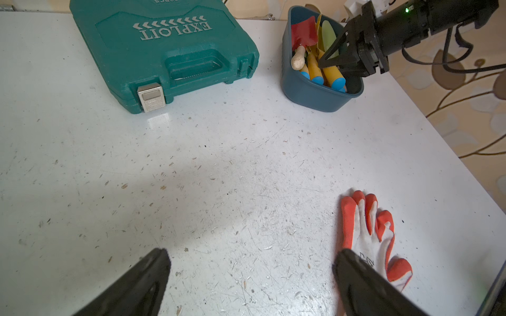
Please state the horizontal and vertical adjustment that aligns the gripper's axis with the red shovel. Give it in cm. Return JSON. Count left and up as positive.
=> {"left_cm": -11.4, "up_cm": 13.4}
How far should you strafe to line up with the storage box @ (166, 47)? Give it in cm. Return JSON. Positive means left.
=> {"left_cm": 12.9}
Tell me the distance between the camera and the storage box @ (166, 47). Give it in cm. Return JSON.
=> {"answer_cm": 26.5}
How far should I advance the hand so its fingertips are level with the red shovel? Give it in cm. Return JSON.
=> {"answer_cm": 38.8}
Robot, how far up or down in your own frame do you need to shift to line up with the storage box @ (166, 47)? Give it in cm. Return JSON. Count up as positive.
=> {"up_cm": 10.6}
